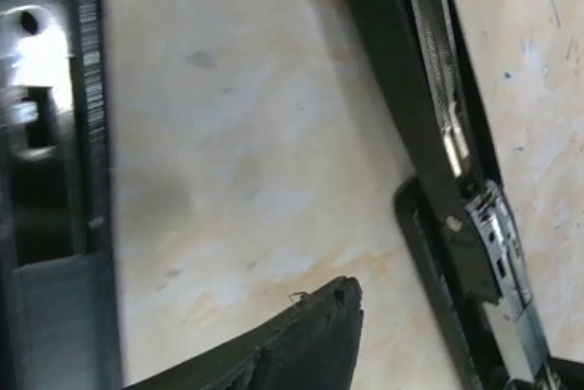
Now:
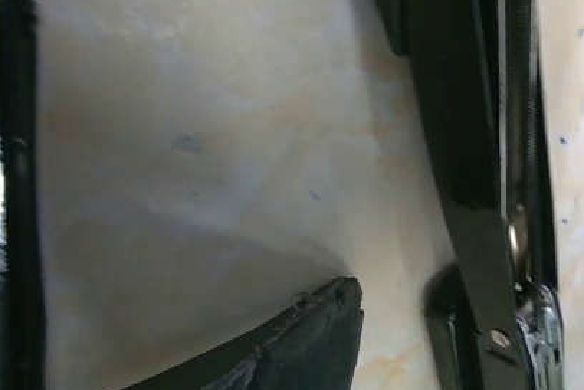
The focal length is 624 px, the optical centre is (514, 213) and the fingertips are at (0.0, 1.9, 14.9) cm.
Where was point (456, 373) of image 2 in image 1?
[435, 275]
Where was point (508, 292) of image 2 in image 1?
[454, 184]
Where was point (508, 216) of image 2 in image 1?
[442, 120]
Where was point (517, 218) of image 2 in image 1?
[451, 123]
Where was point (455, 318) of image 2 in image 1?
[419, 216]
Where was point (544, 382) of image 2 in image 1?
[508, 271]
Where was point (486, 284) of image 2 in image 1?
[438, 181]
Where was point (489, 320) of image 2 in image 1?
[445, 211]
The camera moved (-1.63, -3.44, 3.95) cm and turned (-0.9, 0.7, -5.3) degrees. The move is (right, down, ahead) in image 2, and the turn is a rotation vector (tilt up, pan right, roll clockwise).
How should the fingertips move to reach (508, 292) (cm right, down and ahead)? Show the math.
In image 1: (454, 184)
Lens distortion: small
Corrected for the turn = (454, 184) rotated by (0.9, -0.7, 5.3) degrees = (450, 168)
Disparity in y = 168 - 292 = -124 px
Pixels from centre = 168 - 213 = -45 px
Depth = (focal length × move down - pixels from centre × move ahead) / disparity = (624 × (-3.44) - (-45) × 3.95) / (-124) = (-2146.56 - (-177.75)) / (-124) = -1968.81 / (-124) = 15.9 cm
Right of the camera = (x - centre x) × depth / focal length = (508 - 514) × 15.9 / 624 = -0.2 cm
Down from the camera = (y - centre y) × depth / focal length = (292 - 213) × 15.9 / 624 = 2.0 cm
Offset = (right, down, depth) - fingertips = (-0.2, 2.0, 15.9) - (0.0, 1.9, 14.9) = (-0.2, 0.1, 1.0) cm
Between the fingers? maybe
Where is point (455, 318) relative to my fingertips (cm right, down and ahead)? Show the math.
In image 1: (419, 216)
Lens distortion: small
Corrected for the turn = (419, 216) rotated by (0.9, -0.7, 5.3) degrees = (412, 197)
Disparity in y = 197 - 318 = -121 px
Pixels from centre = 197 - 213 = -16 px
Depth = (focal length × move down - pixels from centre × move ahead) / disparity = (624 × (-3.44) - (-16) × 3.95) / (-121) = (-2146.56 - (-63.2)) / (-121) = -2083.36 / (-121) = 17.2 cm
Right of the camera = (x - centre x) × depth / focal length = (455 - 514) × 17.2 / 624 = -1.6 cm
Down from the camera = (y - centre y) × depth / focal length = (318 - 213) × 17.2 / 624 = 2.9 cm
Offset = (right, down, depth) - fingertips = (-1.6, 2.9, 17.2) - (0.0, 1.9, 14.9) = (-1.6, 1.0, 2.3) cm
Between the fingers? no
